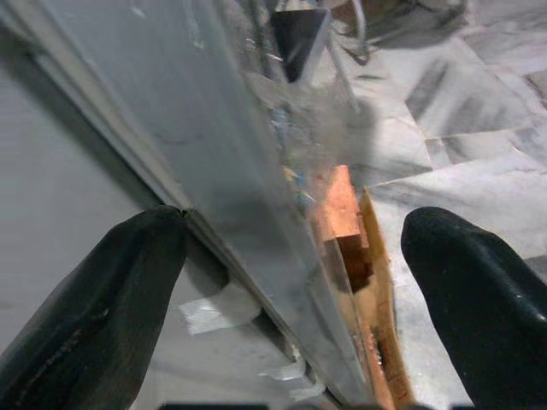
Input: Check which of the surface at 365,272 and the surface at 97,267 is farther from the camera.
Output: surface at 365,272
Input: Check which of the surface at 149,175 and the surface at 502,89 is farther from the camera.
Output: surface at 502,89
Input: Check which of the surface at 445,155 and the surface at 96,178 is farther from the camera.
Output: surface at 445,155
